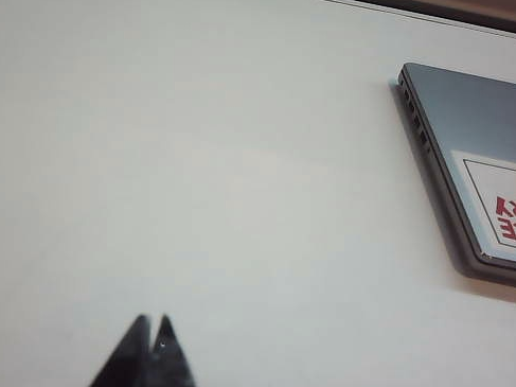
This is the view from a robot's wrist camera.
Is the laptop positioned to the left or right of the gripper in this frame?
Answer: right
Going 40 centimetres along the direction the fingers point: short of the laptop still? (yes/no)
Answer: no
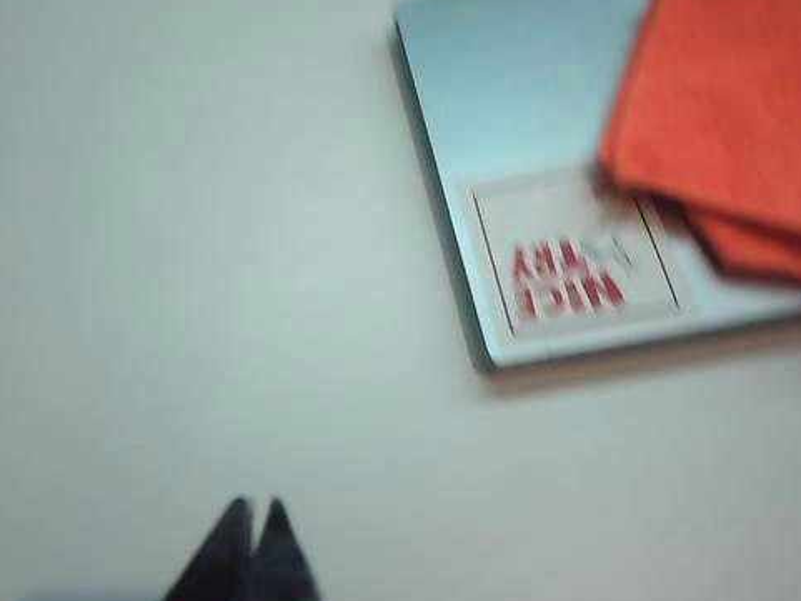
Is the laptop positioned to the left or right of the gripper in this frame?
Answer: right
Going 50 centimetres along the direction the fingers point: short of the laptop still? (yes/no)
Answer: no
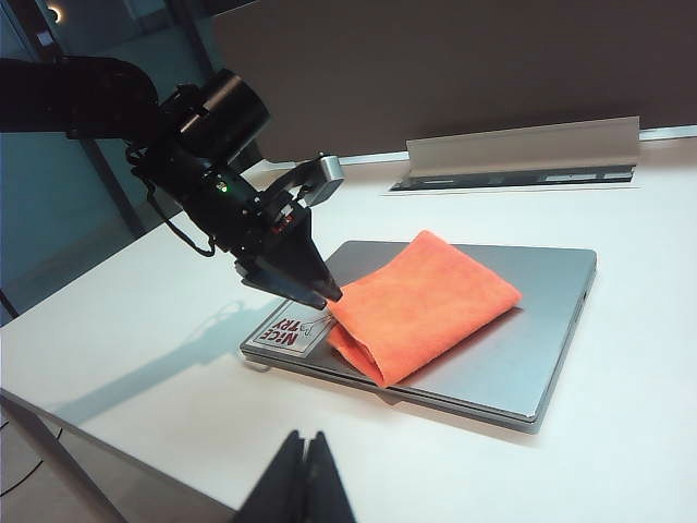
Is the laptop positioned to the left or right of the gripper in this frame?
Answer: right
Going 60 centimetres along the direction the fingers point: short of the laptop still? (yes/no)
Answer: no
